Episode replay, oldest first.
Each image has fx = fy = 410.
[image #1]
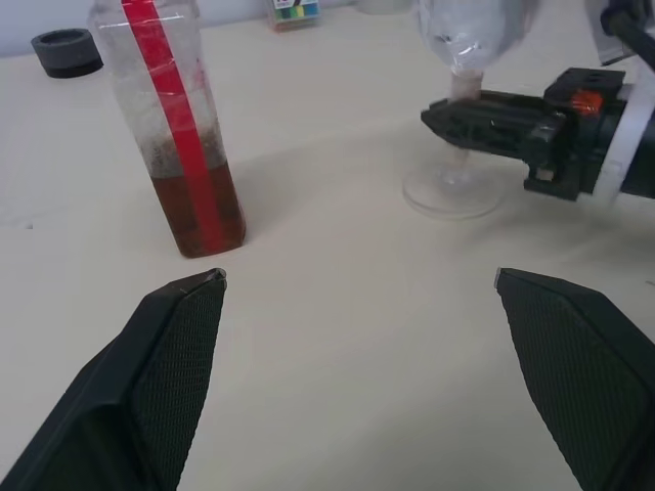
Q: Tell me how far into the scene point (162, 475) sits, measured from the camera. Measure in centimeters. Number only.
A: 6
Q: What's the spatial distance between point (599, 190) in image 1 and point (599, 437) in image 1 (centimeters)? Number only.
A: 17
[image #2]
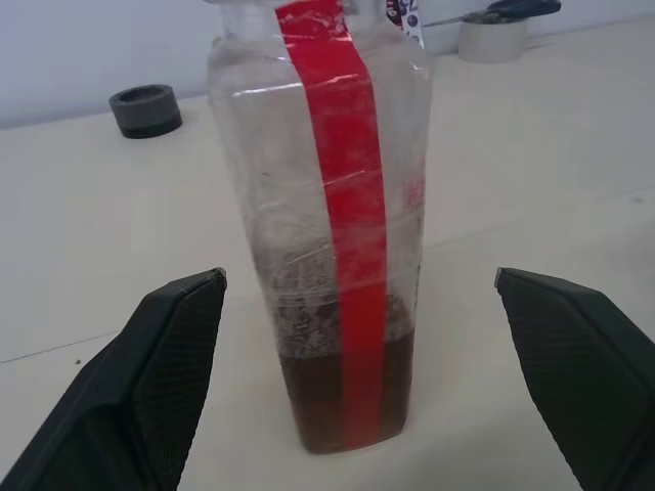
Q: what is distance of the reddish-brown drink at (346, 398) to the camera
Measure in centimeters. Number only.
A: 13
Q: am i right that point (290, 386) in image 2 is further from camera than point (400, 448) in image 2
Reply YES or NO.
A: NO
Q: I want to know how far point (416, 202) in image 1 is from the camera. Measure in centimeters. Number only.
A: 29
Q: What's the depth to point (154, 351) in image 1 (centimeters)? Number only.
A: 6
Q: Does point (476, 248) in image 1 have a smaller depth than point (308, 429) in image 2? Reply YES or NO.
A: NO
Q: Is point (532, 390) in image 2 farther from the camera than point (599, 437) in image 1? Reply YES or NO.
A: YES
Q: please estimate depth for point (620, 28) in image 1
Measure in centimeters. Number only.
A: 17
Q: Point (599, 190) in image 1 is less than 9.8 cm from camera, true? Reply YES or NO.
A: NO
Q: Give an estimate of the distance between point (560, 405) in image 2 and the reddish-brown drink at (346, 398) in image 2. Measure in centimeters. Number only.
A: 7
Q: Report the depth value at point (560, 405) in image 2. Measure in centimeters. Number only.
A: 8
